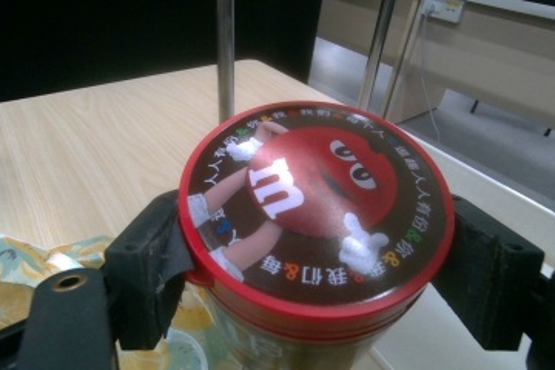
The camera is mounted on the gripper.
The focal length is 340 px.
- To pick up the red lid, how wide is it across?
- Best guess: 0.063 meters.
